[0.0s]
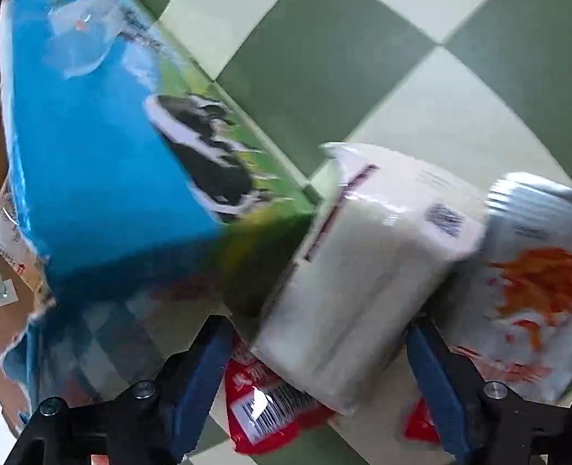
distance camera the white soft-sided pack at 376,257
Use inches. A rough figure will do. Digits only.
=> 4
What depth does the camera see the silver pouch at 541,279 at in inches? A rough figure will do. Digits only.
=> 4
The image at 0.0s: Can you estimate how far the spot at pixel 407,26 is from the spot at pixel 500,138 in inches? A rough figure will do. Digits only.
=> 2
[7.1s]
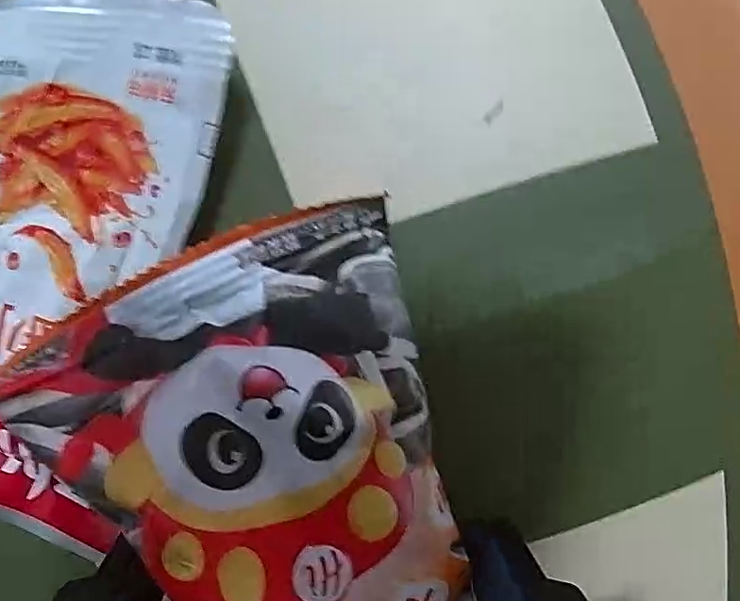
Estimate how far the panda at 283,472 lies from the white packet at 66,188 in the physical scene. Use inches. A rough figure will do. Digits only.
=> 3
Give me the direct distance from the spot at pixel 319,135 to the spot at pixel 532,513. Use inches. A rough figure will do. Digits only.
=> 3
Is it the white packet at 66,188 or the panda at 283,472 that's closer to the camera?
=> panda
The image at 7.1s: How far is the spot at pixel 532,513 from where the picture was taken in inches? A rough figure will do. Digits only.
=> 5
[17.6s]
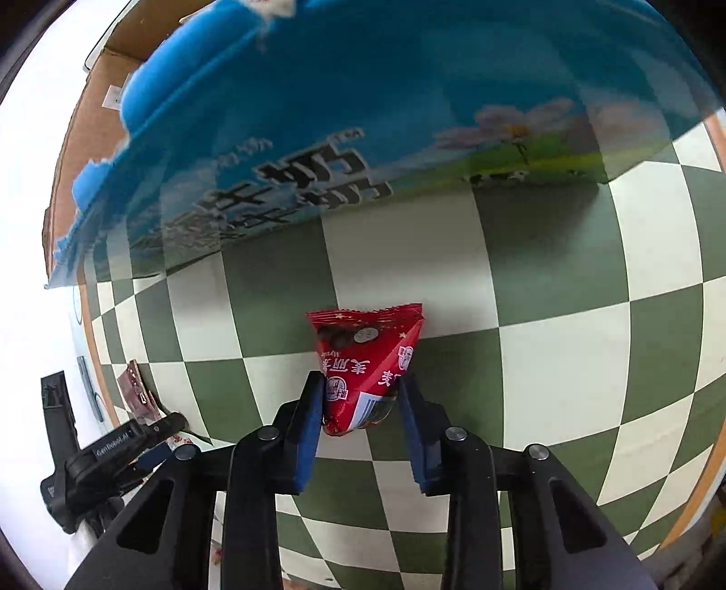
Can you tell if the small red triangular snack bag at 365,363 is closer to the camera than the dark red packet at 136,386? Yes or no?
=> Yes
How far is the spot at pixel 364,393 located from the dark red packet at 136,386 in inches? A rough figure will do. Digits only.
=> 12
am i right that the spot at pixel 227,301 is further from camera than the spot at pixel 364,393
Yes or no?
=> Yes
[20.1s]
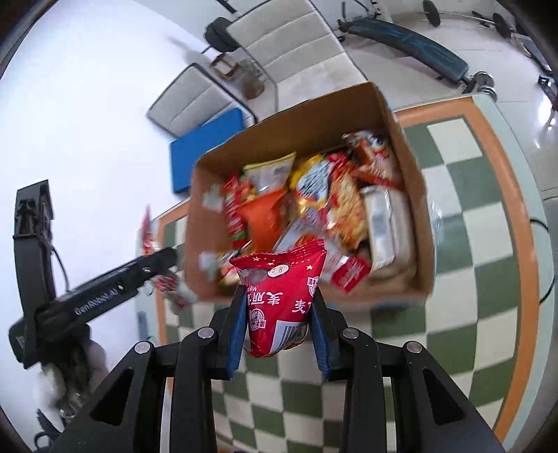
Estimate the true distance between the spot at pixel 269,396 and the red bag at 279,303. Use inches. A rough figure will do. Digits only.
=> 14
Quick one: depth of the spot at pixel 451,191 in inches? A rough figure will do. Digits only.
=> 9
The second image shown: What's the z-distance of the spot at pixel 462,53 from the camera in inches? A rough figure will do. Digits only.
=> 4
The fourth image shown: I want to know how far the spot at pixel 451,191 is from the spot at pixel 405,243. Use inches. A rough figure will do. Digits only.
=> 5
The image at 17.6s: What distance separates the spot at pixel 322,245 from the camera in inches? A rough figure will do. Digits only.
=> 6
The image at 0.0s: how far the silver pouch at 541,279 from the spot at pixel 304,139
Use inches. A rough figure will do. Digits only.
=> 4
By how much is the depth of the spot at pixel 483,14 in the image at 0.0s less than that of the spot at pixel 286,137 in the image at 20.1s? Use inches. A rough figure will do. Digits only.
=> 9
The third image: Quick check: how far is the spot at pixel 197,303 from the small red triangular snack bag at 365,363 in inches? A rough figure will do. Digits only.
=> 6
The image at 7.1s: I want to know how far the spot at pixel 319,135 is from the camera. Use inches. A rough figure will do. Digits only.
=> 4
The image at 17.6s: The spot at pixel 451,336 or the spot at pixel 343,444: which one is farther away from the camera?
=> spot at pixel 343,444
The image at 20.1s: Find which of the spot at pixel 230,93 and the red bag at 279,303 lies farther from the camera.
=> spot at pixel 230,93
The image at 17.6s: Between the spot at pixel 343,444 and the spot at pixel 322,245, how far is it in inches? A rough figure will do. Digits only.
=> 5
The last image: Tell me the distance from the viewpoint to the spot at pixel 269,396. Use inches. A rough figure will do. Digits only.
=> 13
